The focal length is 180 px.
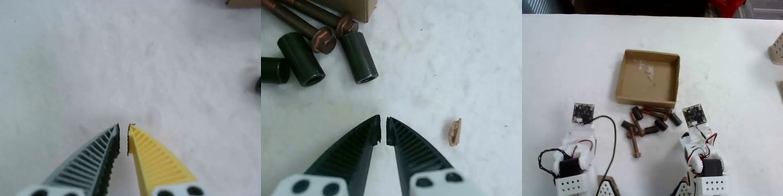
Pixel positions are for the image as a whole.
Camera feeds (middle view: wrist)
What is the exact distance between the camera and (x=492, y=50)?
0.160m

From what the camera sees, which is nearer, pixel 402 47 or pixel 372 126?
pixel 372 126

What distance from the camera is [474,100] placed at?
15.1 centimetres

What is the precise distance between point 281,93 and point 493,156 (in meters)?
0.168

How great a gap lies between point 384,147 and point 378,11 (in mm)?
108

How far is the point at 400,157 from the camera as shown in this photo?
9.4 cm

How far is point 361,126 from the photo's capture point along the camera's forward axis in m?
0.117

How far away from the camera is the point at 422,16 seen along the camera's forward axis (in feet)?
0.509

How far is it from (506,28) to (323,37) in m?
0.155

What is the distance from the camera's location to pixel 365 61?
0.424 feet

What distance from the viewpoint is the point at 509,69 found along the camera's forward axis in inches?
6.30

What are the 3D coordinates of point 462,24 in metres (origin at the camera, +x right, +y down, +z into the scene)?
(0.058, -0.064, 0.160)

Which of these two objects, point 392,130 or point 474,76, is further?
point 474,76

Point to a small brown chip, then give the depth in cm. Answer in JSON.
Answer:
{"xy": [455, 131], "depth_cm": 13.9}

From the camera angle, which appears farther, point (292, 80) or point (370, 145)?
point (292, 80)

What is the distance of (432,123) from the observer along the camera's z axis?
144mm

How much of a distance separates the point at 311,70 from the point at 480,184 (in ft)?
0.494

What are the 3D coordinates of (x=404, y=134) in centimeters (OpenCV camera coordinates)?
(0.5, 2.2, 11.0)
